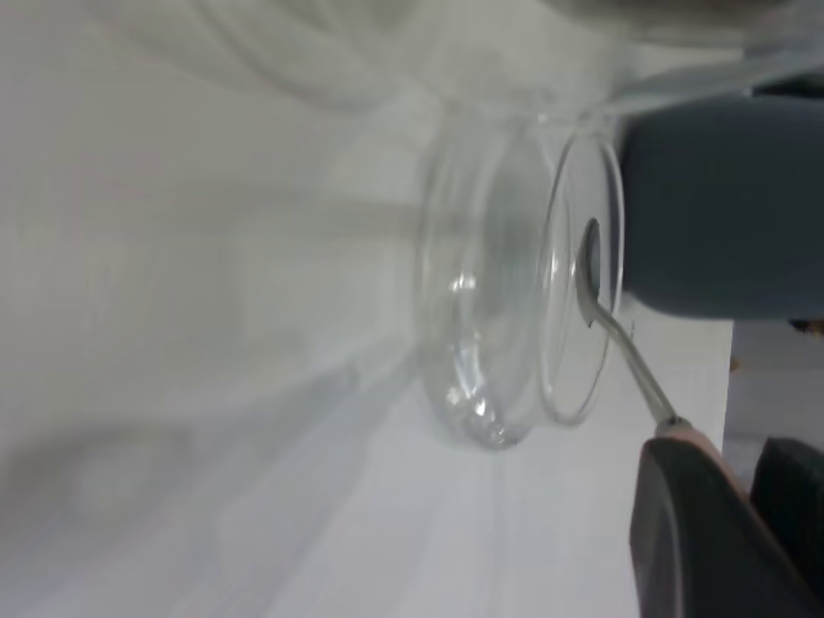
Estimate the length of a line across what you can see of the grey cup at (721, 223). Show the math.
True span ~ 8.5 cm
Endpoints: (721, 98), (721, 318)
Apparent span = 318 - 98 = 220 px
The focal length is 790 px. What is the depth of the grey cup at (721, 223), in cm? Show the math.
Distance from the camera = focal length * true span / apparent span = 790 * 8.5 / 220 = 30.5 cm
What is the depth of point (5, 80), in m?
0.085
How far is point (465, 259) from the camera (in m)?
0.196
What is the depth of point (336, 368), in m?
0.148
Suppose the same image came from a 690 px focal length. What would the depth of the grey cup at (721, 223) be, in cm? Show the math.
Distance from the camera = focal length * true span / apparent span = 690 * 8.5 / 220 = 26.7 cm
